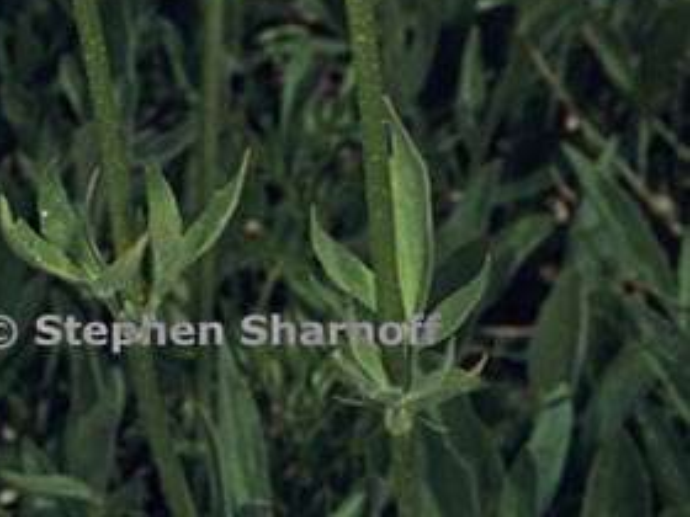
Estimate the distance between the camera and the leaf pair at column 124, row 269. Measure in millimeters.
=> It's about 525 millimetres away.
